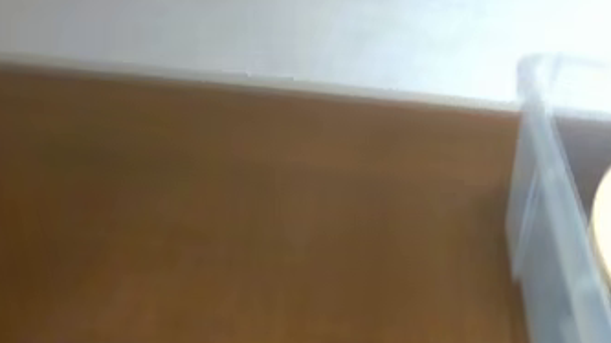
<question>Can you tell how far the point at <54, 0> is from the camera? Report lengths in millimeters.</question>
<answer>~673 mm</answer>
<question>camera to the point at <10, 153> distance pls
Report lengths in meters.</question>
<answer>~0.558 m</answer>
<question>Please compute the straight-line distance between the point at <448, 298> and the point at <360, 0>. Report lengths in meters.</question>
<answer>~0.329 m</answer>
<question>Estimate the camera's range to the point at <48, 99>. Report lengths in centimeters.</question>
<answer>~64.4 cm</answer>
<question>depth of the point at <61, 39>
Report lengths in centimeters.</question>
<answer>~69.8 cm</answer>
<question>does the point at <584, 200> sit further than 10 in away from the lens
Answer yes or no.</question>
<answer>yes</answer>
